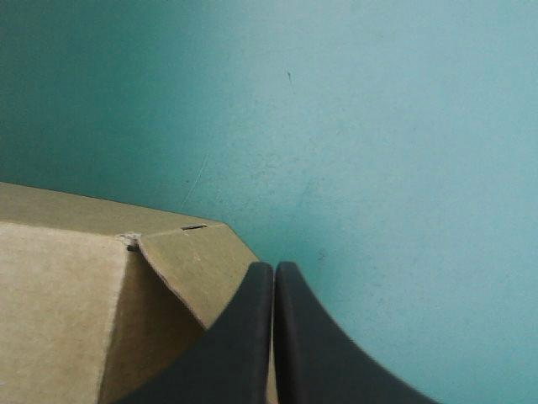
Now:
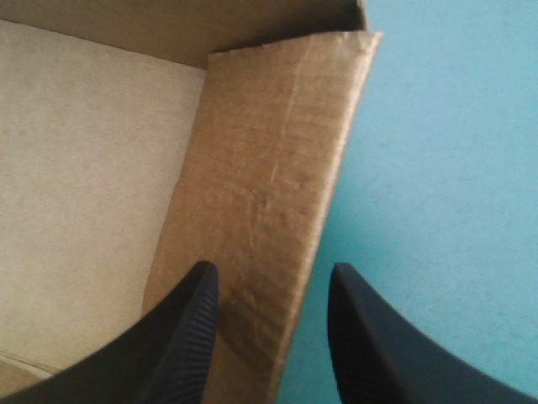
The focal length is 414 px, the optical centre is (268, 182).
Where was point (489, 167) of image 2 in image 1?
[243, 68]
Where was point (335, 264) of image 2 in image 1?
on the gripper
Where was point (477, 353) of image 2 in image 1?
[251, 179]
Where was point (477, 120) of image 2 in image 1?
[232, 42]
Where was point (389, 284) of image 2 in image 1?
[194, 148]
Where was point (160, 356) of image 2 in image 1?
on the gripper
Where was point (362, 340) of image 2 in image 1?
on the gripper
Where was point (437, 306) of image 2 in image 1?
[224, 156]
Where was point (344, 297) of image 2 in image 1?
on the gripper
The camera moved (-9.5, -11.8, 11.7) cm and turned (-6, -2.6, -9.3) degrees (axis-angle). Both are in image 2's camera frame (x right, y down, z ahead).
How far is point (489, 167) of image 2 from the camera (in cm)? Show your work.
Same point in image 1: (243, 68)
Lens distortion: small
Corrected for the turn = (243, 68) rotated by (6, 2.6, 9.3) degrees = (284, 19)
Parallax in x = 284 - 489 = -205 px
Pixels from centre = 284 - 268 = 16 px
Depth = (focal length * move right - pixels from centre * move ahead) / parallax = (414 * (-9.5) - 16 * 11.7) / (-205) = (-3933 - 187.2) / (-205) = -4120.2 / (-205) = 20.1 cm
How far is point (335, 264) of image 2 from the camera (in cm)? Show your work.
Same point in image 1: it moves with the camera, so can't triangulate
Estimated depth: about 11.7 cm
